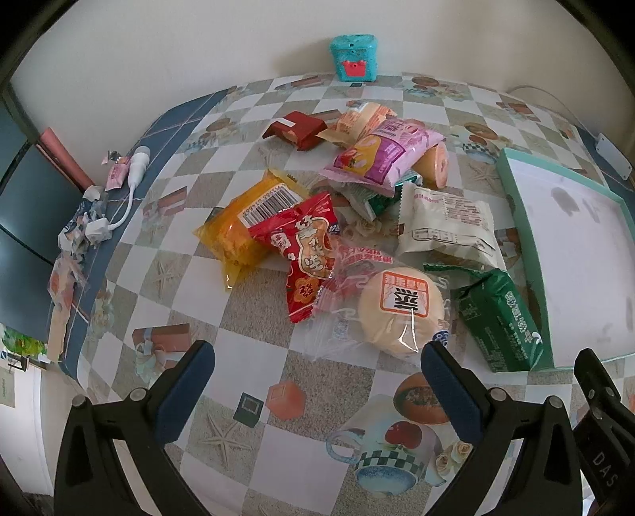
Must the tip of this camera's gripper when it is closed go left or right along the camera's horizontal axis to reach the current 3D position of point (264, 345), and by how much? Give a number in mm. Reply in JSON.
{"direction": "left", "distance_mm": 40}

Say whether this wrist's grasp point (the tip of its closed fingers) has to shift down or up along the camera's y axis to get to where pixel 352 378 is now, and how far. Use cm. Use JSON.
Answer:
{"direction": "down", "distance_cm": 3.9}

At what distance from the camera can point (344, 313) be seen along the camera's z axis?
0.450ft

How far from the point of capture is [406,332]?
0.124 meters

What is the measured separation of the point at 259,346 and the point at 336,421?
0.267 feet

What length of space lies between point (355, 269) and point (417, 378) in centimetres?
8.9

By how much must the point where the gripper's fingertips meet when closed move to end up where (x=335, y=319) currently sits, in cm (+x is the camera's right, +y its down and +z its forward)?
(1.1, -0.8, 0.8)

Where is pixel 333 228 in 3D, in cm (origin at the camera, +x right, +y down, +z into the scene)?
(1.2, -3.3, 17.9)

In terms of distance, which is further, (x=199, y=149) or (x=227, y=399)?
(x=199, y=149)

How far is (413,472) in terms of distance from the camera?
0.118m

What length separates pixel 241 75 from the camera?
412 mm

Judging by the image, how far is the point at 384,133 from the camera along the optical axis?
0.550ft

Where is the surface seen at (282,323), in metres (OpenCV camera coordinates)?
(-0.026, 0.039, 0.185)

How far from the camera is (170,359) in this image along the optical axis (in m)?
0.189

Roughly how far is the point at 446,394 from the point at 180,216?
0.313 metres

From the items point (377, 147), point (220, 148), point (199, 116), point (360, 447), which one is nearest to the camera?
point (360, 447)

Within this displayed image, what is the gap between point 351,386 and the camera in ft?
0.512

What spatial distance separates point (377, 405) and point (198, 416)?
0.145m

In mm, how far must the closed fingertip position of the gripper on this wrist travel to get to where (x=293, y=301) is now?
47

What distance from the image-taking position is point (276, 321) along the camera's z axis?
0.612 ft

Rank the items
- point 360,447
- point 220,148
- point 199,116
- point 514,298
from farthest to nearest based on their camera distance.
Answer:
point 199,116
point 220,148
point 360,447
point 514,298

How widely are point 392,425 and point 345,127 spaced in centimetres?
27.2

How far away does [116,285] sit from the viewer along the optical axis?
24.5cm

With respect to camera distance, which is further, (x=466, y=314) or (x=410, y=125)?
(x=410, y=125)

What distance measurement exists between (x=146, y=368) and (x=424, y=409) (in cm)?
25.3

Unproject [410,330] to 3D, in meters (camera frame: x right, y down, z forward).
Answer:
(0.051, 0.031, 0.123)

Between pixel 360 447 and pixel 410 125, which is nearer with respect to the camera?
pixel 360 447
